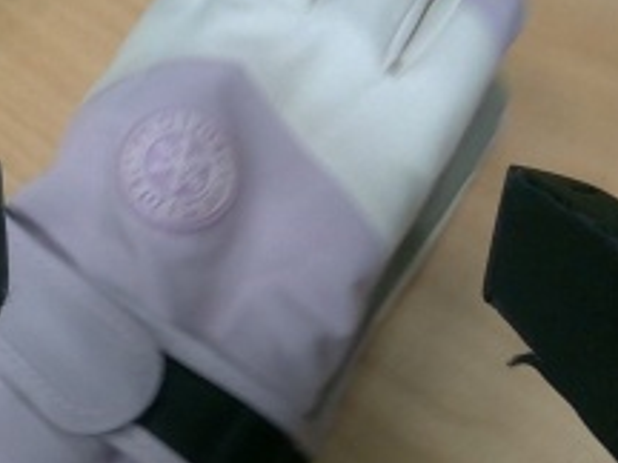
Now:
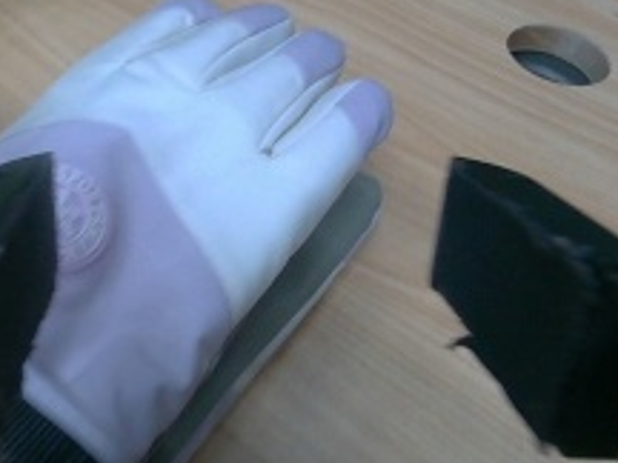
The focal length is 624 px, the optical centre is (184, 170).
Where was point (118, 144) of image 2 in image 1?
[230, 80]
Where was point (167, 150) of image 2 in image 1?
[283, 79]
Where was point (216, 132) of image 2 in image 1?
[333, 53]
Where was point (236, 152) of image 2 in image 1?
[359, 73]
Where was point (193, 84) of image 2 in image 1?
[299, 1]
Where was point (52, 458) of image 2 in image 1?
[222, 423]
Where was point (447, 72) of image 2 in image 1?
out of view
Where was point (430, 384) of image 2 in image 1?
hidden
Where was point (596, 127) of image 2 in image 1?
out of view
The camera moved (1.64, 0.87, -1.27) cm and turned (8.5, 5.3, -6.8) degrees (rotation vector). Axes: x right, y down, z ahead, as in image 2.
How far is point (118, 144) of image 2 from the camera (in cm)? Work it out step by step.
In image 1: (230, 80)
Lens distortion: small
Corrected for the turn = (230, 80) rotated by (-8.5, -5.3, 6.8) degrees = (177, 176)
Disparity in x = 177 − 118 = 59 px
Pixels from centre = 177 − 184 = -7 px
Depth = (focal length × move right − pixels from centre × move ahead) / disparity = (624 × 1.64 − (-7) × (-1.27)) / 59 = (1023.36 − 8.89) / 59 = 1014.47 / 59 = 17.2 cm
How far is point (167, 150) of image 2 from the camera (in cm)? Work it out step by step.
In image 1: (283, 79)
Lens distortion: small
Corrected for the turn = (283, 79) rotated by (-8.5, -5.3, 6.8) degrees = (228, 181)
Disparity in x = 228 − 167 = 61 px
Pixels from centre = 228 − 184 = 44 px
Depth = (focal length × move right − pixels from centre × move ahead) / disparity = (624 × 1.64 − 44 × (-1.27)) / 61 = (1023.36 − (-55.88)) / 61 = 1079.24 / 61 = 17.7 cm
